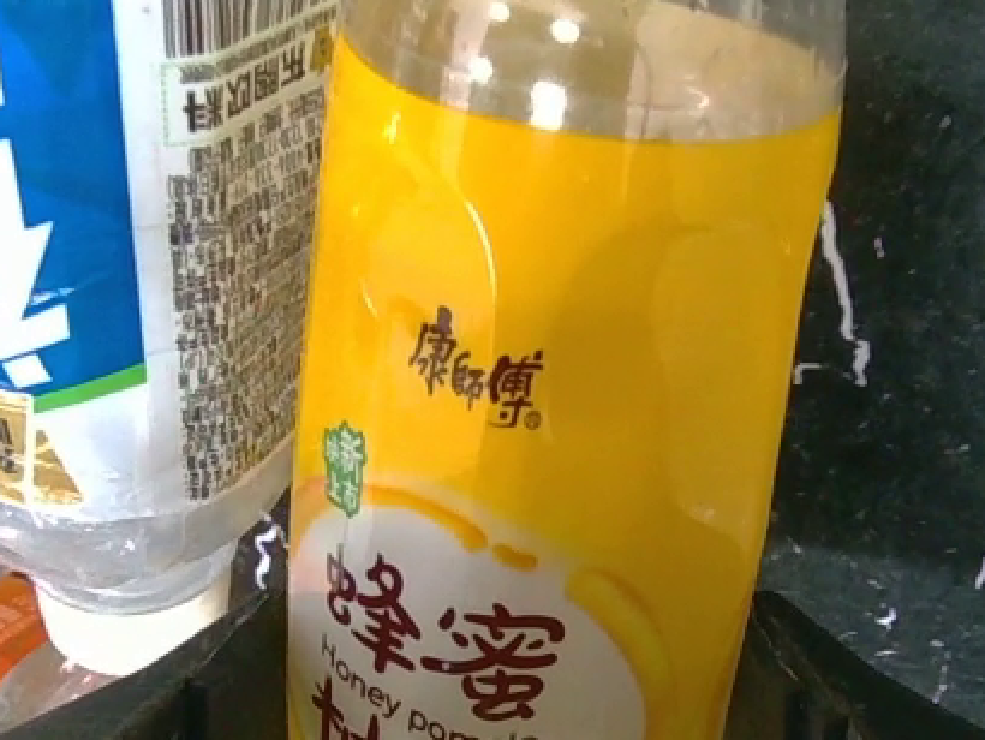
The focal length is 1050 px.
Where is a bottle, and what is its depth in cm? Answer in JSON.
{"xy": [580, 150], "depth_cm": 8.3}
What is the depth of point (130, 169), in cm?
8.9
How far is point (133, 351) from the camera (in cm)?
10.2
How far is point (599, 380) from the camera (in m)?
0.091
